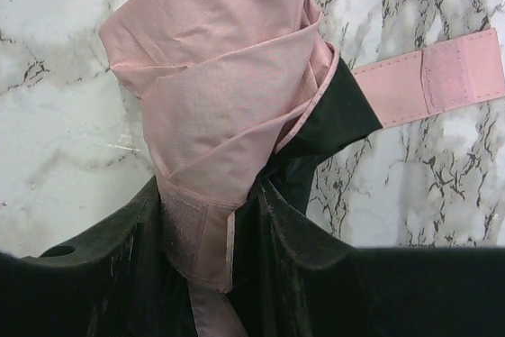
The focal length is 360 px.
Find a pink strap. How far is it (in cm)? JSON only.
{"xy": [439, 76], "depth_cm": 15.5}
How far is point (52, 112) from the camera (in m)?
0.165
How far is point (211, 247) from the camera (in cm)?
11.4
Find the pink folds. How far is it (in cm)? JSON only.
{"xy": [214, 53], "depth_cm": 10.1}
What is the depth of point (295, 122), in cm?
11.5
